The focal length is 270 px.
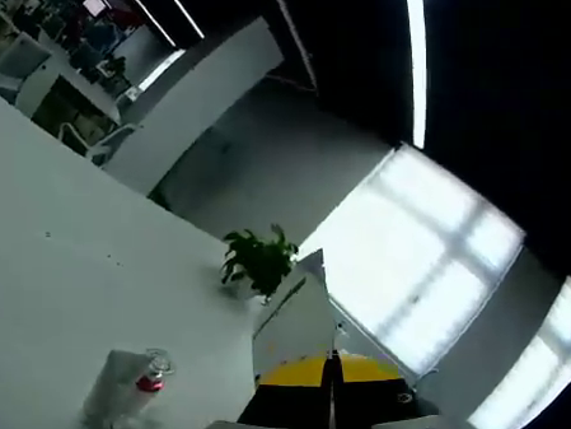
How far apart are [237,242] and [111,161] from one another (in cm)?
224.1

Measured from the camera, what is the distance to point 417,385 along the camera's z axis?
1770 millimetres

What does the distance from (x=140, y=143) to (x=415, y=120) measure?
9.122ft

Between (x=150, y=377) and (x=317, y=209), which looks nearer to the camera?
(x=150, y=377)

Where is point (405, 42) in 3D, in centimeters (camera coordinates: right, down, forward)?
(99.2, -155.9, 186.0)

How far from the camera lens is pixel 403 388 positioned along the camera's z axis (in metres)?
0.066

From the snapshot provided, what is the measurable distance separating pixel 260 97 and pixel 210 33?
4.421 feet

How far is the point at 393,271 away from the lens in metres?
2.319

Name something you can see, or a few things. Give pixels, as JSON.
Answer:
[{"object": "flat pouch", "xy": [298, 320]}, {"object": "tabletop", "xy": [50, 294]}]

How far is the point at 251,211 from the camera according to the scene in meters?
3.074

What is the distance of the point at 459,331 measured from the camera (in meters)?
1.850

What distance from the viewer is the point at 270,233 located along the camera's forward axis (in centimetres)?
288.5

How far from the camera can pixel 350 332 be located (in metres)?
2.201

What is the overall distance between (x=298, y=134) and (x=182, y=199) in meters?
1.788

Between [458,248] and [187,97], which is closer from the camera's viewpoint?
[458,248]

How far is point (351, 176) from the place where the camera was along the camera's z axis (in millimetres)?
2819

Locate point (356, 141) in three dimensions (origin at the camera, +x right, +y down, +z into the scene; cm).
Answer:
(80.7, -85.2, 296.7)

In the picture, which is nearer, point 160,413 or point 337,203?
point 160,413
